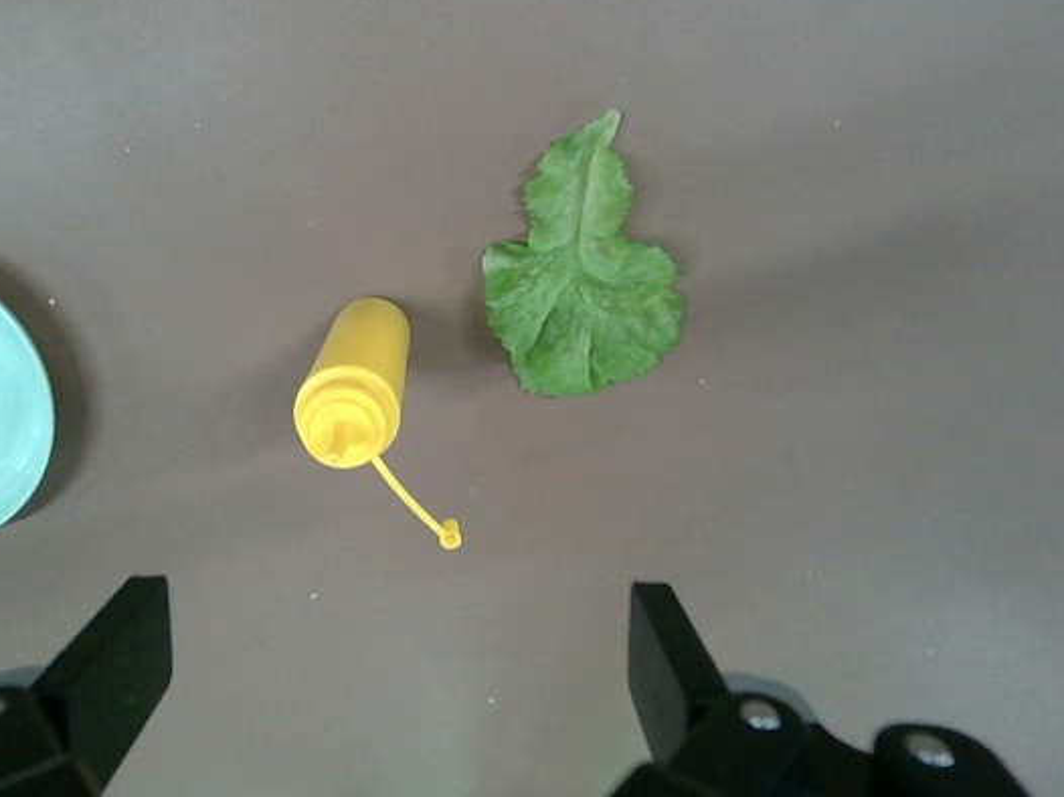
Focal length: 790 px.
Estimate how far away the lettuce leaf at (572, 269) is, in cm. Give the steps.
True span ≈ 14.3 cm
Endpoints: (535, 169), (615, 383)
Apparent span = √((615 - 535)² + (383 - 169)²) = 228 px
Distance from the camera = focal length · true span / apparent span = 790 · 14.3 / 228 = 49.5 cm
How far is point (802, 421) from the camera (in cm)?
50.6
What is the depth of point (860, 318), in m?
0.487
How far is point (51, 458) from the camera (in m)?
0.500
